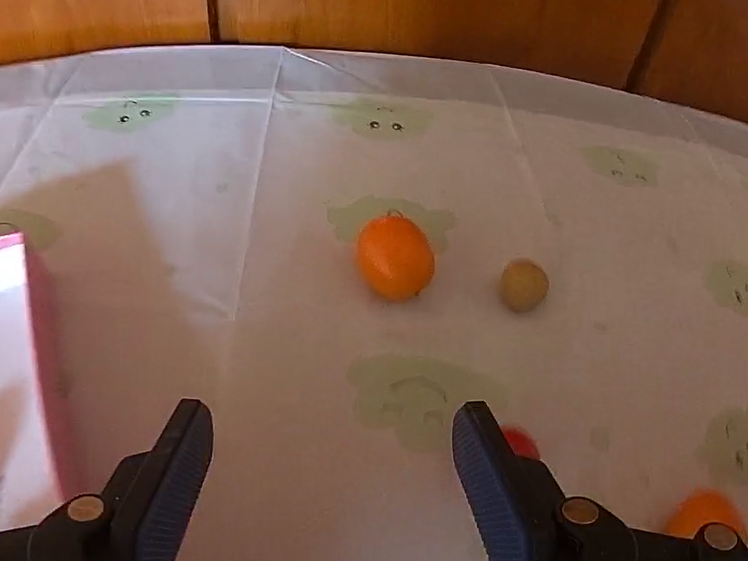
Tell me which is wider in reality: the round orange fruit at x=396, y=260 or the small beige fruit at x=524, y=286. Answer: the round orange fruit
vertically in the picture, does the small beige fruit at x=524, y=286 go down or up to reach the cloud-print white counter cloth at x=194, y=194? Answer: up
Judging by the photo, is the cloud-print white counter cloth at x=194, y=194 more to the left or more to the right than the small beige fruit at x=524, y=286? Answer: left
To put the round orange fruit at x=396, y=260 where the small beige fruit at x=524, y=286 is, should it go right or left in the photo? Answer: right
